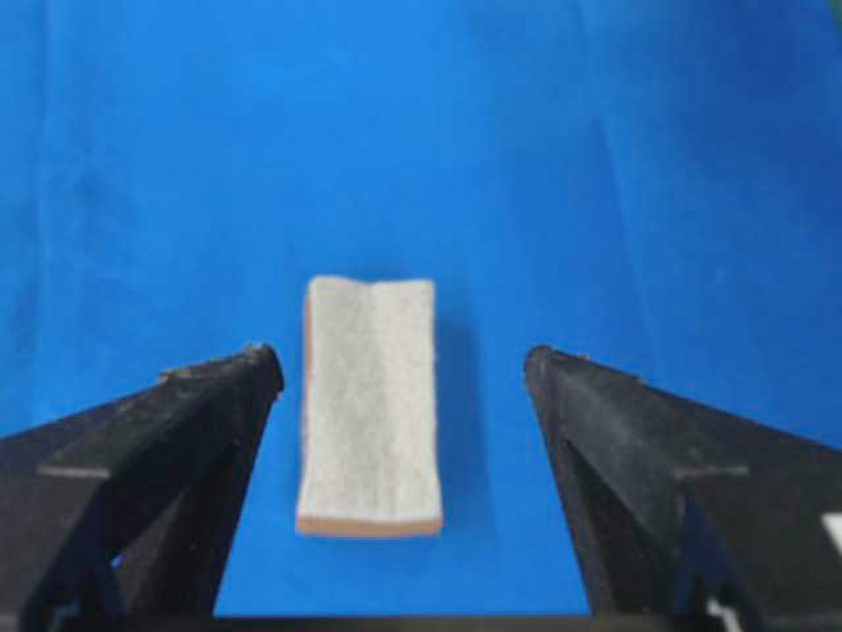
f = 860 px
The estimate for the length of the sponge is 4.3in.
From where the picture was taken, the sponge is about 13.3in away.
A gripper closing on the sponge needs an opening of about 2.1in.
